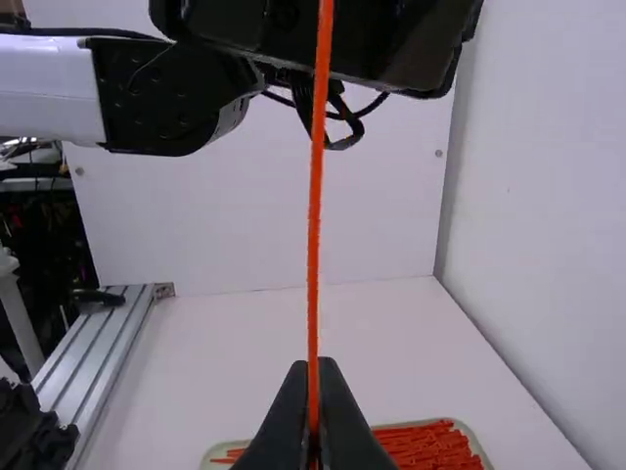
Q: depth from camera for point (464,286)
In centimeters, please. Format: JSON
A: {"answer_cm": 84.1}
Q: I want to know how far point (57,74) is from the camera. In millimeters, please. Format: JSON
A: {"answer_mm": 197}
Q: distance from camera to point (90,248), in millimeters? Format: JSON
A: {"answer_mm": 808}
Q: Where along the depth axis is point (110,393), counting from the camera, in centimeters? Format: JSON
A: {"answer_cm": 60.1}
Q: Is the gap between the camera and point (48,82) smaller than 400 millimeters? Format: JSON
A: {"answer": true}
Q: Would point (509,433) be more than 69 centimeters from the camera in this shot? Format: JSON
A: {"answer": false}
